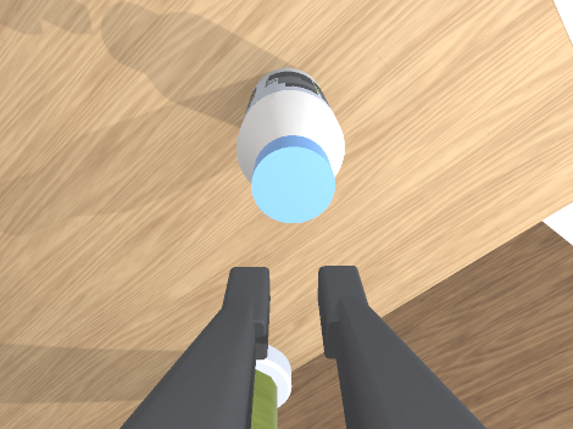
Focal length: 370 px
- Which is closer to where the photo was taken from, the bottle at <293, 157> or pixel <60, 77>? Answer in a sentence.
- Between the bottle at <293, 157> and pixel <60, 77>, the one that comes first in depth is the bottle at <293, 157>.
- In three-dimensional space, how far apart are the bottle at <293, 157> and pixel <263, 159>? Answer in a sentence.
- The direct distance between the bottle at <293, 157> and pixel <263, 159> works out to 1.0 cm.
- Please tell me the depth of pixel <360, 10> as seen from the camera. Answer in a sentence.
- The scene depth at pixel <360, 10> is 21.4 cm.
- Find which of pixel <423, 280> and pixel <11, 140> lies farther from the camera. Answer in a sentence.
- Comparing pixel <423, 280> with pixel <11, 140>, the object at greater depth is pixel <423, 280>.
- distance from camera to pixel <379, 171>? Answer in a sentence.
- Pixel <379, 171> appears at a camera distance of 26.3 cm.
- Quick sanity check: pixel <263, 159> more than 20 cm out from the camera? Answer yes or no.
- no
